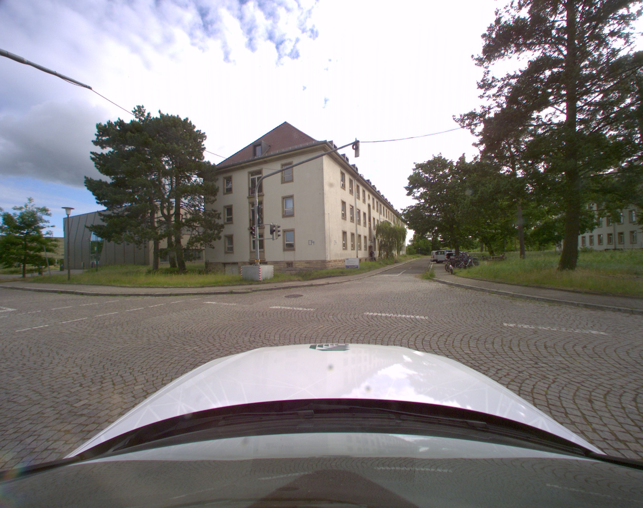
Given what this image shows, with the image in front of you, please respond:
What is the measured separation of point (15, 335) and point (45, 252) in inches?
1075

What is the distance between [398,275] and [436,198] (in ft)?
41.5

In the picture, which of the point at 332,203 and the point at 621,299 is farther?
the point at 332,203

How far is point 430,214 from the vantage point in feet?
94.0

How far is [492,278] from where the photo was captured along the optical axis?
38.6 feet

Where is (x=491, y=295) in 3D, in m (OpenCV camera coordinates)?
(6.02, 1.53, 8.76)

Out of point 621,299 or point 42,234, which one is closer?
point 621,299

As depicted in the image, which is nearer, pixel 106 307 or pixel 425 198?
pixel 106 307

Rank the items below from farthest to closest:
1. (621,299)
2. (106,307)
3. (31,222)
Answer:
(31,222) → (106,307) → (621,299)

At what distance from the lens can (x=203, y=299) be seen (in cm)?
974

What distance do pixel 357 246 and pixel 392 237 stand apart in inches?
408

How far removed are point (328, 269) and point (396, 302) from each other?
13731mm

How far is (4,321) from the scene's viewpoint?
6.86 metres

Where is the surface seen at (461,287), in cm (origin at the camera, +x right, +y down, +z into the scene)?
(613, 157, 1093)

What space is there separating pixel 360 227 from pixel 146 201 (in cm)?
2418

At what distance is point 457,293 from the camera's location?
907 centimetres

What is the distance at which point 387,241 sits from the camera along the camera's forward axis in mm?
41153

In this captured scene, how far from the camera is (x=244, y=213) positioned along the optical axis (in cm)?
2745

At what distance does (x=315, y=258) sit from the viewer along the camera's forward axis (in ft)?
77.5

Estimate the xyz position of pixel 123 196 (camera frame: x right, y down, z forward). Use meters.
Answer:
(-17.47, -4.78, 20.80)

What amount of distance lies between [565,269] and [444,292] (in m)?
9.43

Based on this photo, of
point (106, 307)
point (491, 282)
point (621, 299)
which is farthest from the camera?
point (491, 282)

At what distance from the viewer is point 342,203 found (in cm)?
2812
